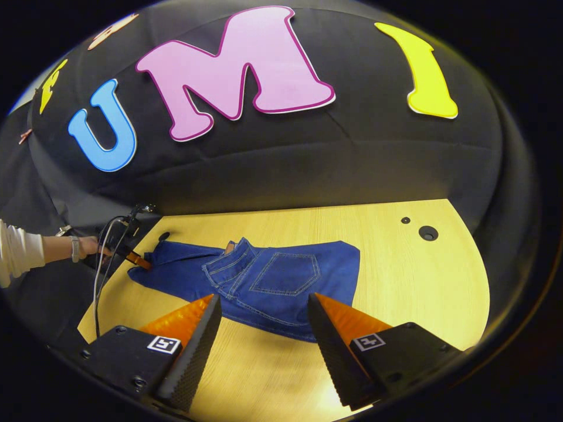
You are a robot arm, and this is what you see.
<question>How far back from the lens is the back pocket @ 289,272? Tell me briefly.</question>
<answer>In this image, the depth of the back pocket @ 289,272 is roughly 40.5 centimetres.</answer>
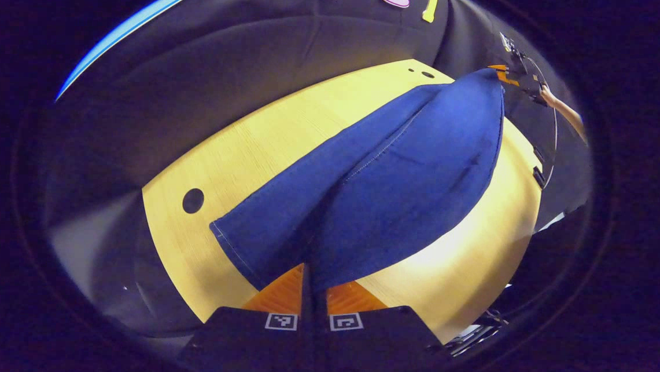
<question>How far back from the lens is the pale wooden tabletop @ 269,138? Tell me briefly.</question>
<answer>In this image, the depth of the pale wooden tabletop @ 269,138 is roughly 28.9 centimetres.</answer>
